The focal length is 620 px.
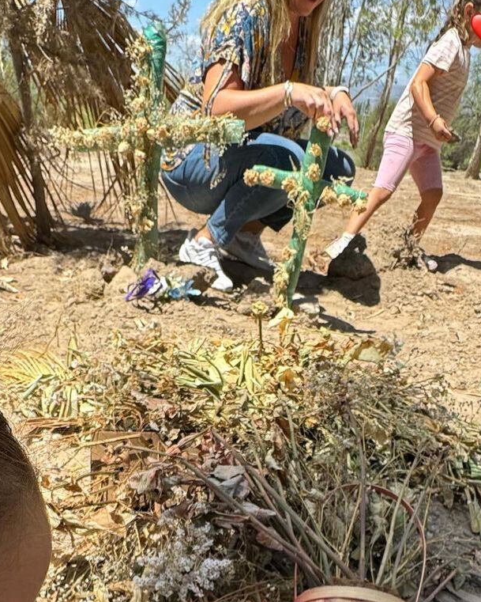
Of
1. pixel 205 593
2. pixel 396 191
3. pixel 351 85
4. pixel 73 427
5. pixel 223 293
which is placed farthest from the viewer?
pixel 351 85

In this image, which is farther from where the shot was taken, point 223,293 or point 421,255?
point 421,255

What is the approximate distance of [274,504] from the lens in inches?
58.6

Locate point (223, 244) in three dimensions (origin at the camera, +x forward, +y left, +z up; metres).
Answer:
(3.53, 0.10, 0.31)

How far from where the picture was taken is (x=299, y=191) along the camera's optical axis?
265cm

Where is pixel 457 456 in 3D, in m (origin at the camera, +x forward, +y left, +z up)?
(1.89, -0.67, -0.48)

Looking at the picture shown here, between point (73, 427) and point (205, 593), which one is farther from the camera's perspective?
point (73, 427)

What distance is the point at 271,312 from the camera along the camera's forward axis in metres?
2.98

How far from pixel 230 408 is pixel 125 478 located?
41 cm

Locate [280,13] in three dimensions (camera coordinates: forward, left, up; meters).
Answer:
(2.83, -0.18, 1.25)

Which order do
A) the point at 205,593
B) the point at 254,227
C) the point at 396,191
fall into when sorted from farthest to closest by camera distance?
the point at 396,191 > the point at 254,227 > the point at 205,593

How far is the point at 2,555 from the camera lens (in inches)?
21.7

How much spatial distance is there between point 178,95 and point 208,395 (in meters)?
2.15

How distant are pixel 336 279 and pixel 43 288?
5.86 ft

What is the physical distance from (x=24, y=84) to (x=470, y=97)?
21.9 metres

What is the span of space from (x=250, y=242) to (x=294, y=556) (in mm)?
2579

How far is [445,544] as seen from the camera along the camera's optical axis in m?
1.58

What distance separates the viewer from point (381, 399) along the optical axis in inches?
79.8

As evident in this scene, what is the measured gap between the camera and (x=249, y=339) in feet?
8.61

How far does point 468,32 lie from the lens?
13.6 ft

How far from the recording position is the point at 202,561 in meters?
1.36

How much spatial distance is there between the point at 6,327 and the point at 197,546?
1725 mm

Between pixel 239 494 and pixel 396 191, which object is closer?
pixel 239 494
